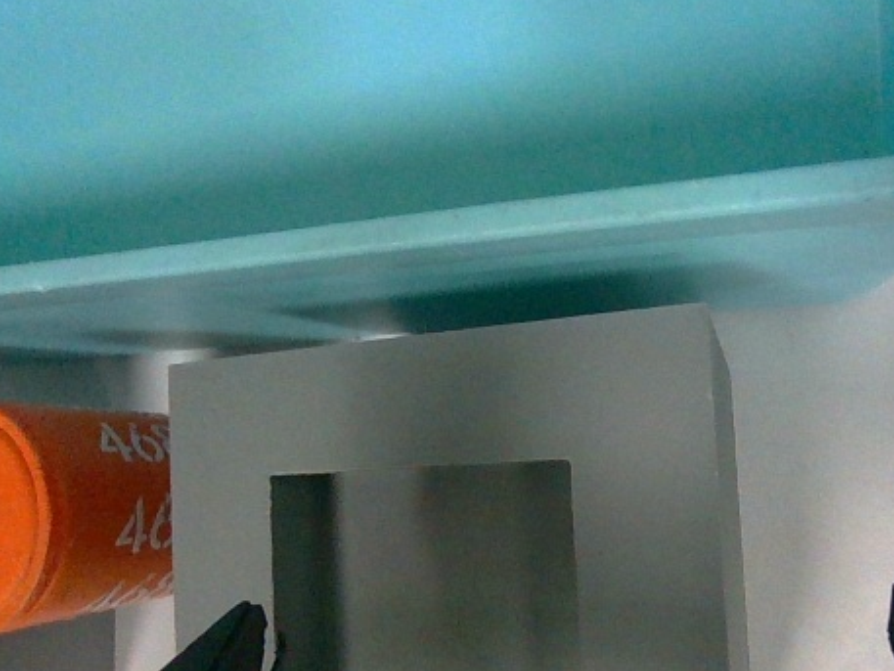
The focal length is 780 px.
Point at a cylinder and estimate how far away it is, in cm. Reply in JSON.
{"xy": [26, 513], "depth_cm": 15.0}
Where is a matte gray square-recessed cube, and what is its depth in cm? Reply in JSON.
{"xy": [478, 523], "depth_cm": 13.3}
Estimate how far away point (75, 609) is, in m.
0.160
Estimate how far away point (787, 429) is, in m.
0.181
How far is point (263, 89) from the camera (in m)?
0.227
